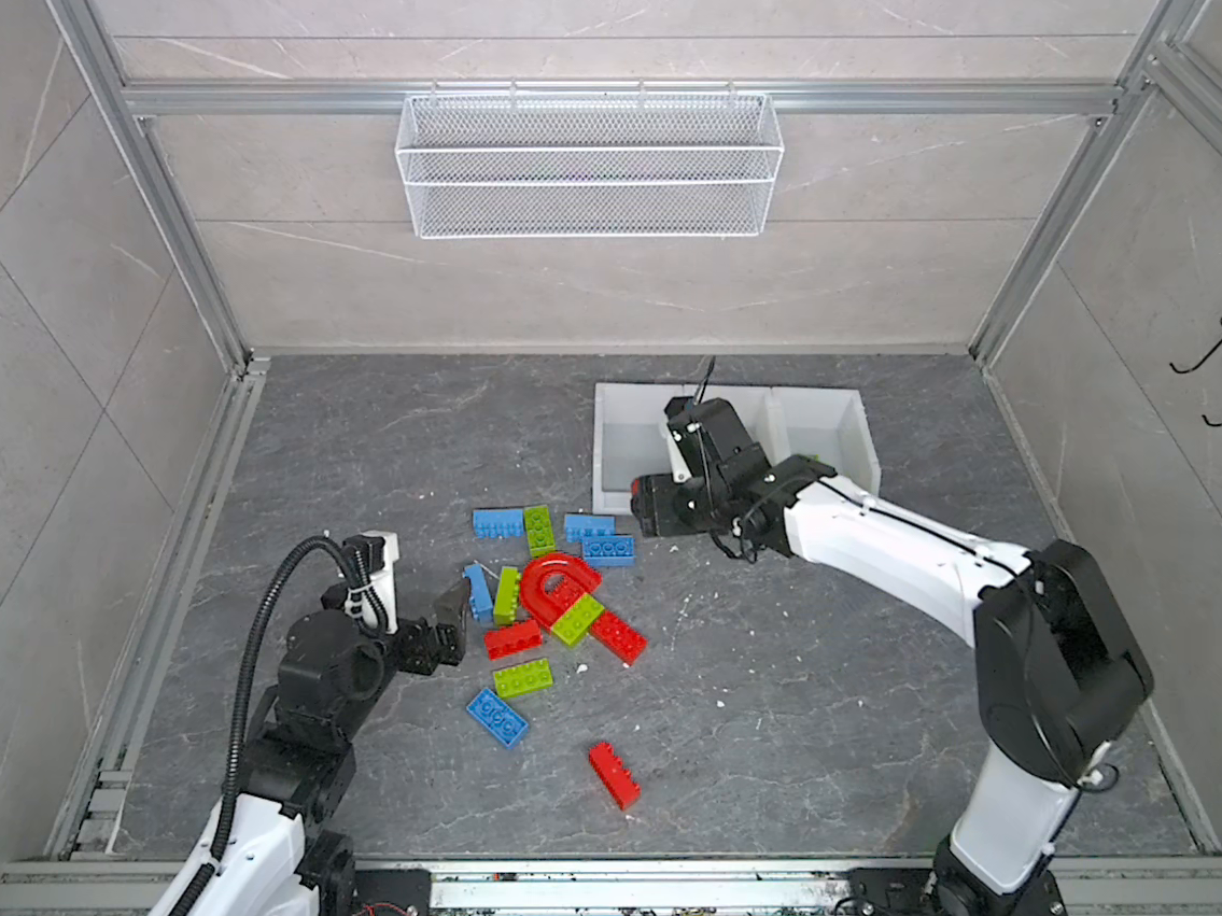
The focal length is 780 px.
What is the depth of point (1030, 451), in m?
1.18
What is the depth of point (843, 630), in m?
0.94
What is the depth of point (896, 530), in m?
0.57
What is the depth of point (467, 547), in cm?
101.5
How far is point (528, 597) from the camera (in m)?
0.95
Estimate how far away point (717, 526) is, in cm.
76.8
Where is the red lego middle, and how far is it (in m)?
(626, 642), 0.915 m
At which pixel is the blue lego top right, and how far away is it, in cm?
(603, 551), 98.7 cm
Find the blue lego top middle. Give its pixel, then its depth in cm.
(576, 526), 99.6 cm
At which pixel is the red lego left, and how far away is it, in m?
(519, 635), 0.919 m
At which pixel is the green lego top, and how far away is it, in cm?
(538, 520), 101.7 cm
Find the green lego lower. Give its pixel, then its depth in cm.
(541, 671), 89.9 cm
